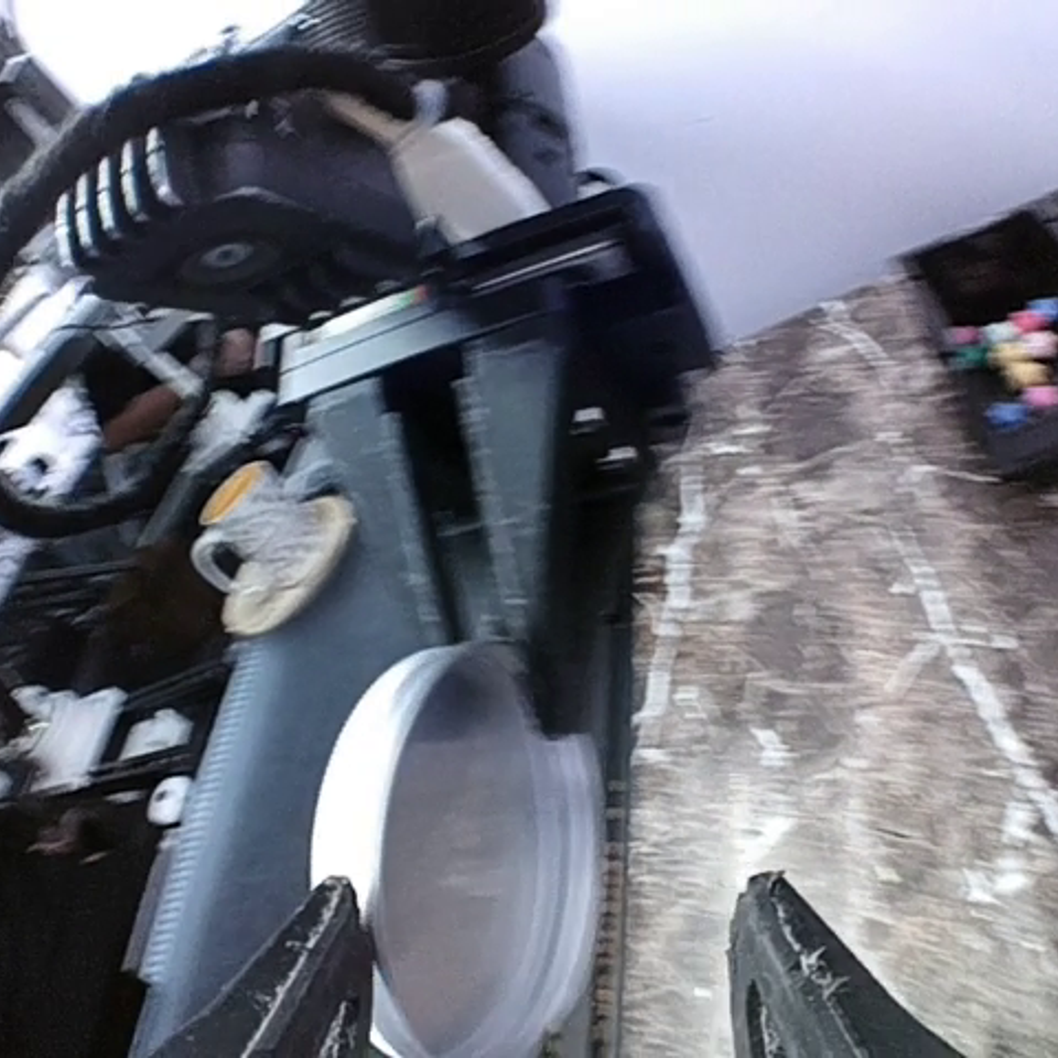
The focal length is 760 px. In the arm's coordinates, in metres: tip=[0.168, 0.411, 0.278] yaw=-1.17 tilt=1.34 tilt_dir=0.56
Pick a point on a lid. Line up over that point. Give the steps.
Lid: pixel (459, 816)
Going straight down, the gripper lands at: (905, 1049)
Offset right in the picture ≈ -0.028 m
Offset up in the picture ≈ 0.028 m
Picture right, in the arm's axes = (cos(yaw), sin(yaw)) = (cos(-1.17), sin(-1.17)) = (0.390, -0.921)
Picture up, in the arm's axes = (-sin(yaw), cos(yaw)) = (0.921, 0.390)
Move = offset right × picture right + offset up × picture up = -0.028 × (0.390, -0.921) + 0.028 × (0.921, 0.390) = (0.015, 0.037) m
Target = tip + move = (0.168, 0.411) + (0.015, 0.037) = (0.183, 0.448) m
Distance to move = √(0.015² + 0.037²) = 0.040 m
Lined up already (within 0.02 m)? 0.040 ≥ 0.02, so no
